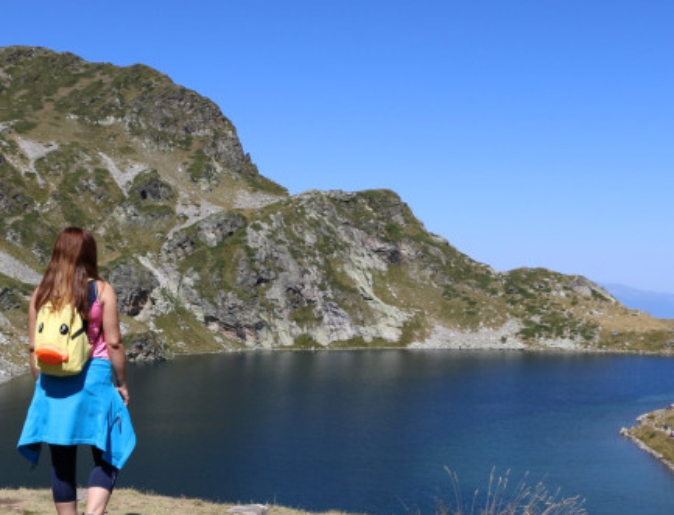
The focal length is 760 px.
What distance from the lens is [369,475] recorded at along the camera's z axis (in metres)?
69.1

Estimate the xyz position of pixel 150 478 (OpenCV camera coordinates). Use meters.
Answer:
(-15.97, 18.80, 63.02)

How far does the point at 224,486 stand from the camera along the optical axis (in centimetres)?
6221

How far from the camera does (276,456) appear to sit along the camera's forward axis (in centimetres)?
7425

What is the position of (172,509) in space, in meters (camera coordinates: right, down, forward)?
(-3.56, 5.40, 15.93)

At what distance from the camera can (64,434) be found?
1007 cm

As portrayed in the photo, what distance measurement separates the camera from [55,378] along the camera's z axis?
1038cm

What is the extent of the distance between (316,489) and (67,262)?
5672 cm

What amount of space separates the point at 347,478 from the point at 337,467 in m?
3.98

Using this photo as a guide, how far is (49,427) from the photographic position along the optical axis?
10.1 meters

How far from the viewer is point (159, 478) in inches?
2492

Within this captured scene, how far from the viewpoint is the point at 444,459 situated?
254ft

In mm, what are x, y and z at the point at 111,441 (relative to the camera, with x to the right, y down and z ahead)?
(-3248, 2637, 10572)

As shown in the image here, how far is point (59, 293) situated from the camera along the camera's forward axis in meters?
10.1
